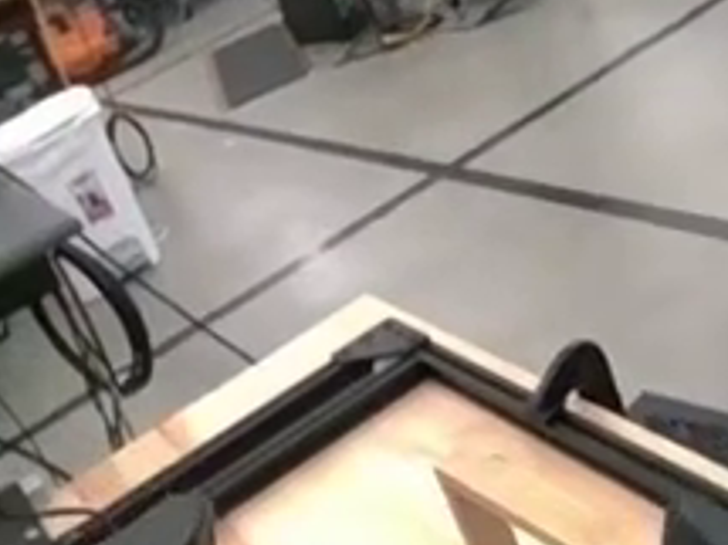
From the viewpoint of this photo, the point at (374, 137) is 4.24 m away.
The point at (340, 353) has a depth from the camera of 0.89 m.
Checking the point at (194, 485) against the point at (590, 269), the farther from the camera turns out to be the point at (590, 269).
distance from the point at (584, 79) to the point at (194, 306) is roughly 1.61 m
Measured point to point, the point at (590, 269) and the point at (150, 248) are 1.68 m apart.
